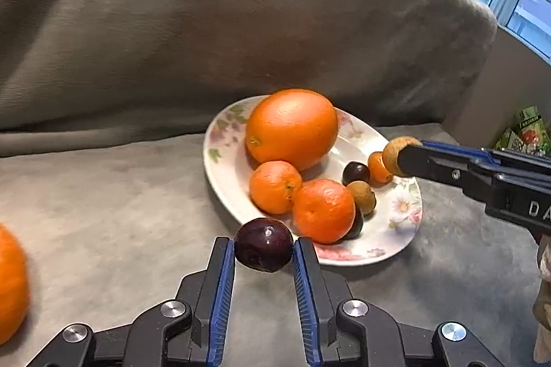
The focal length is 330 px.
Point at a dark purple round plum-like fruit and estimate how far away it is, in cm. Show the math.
Location: (264, 244)
Endpoints: (234, 245), (293, 245)
Size in pixels = 293 - 234 = 59 px
Real size ≈ 2.2 cm
Depth = focal length × real size / size in pixels = 330 × 2.2 / 59 = 12.3 cm
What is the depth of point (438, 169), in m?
0.16
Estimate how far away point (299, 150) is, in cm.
23.5
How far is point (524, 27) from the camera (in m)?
1.34
